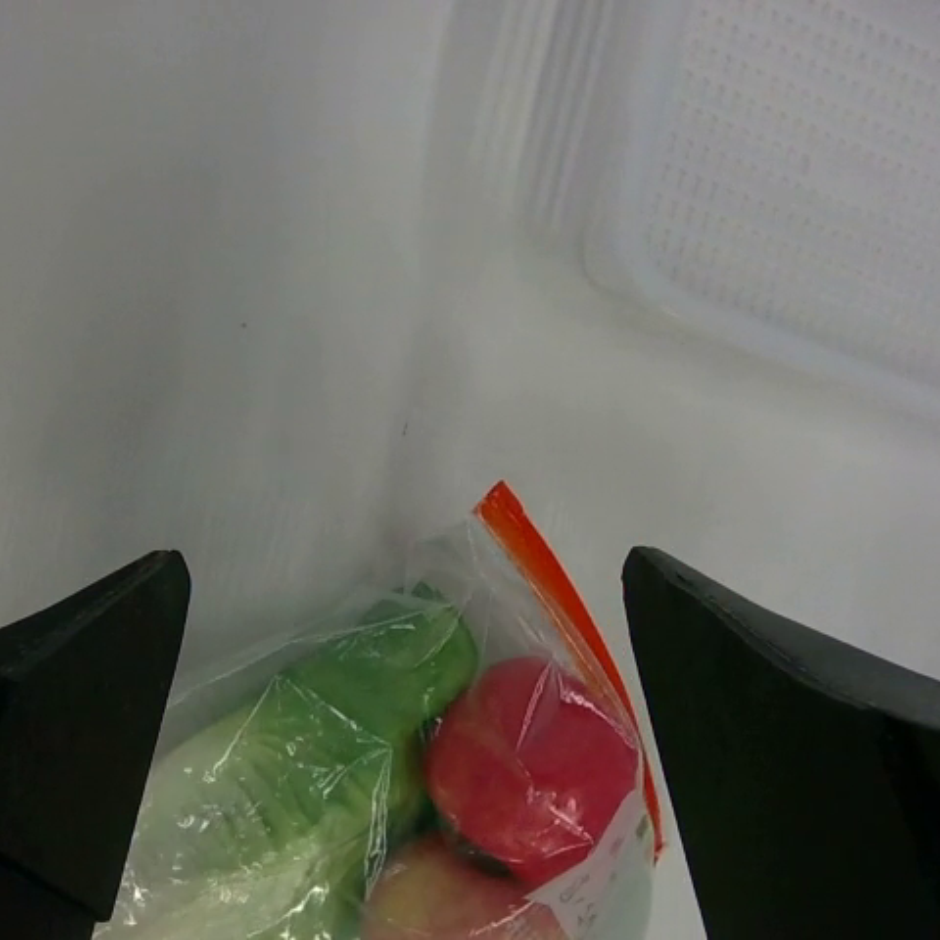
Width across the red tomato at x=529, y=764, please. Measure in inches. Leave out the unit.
2.6
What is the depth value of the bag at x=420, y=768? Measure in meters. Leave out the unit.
0.278
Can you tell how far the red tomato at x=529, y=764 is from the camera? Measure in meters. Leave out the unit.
0.257
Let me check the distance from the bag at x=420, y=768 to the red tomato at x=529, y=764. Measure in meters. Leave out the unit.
0.043
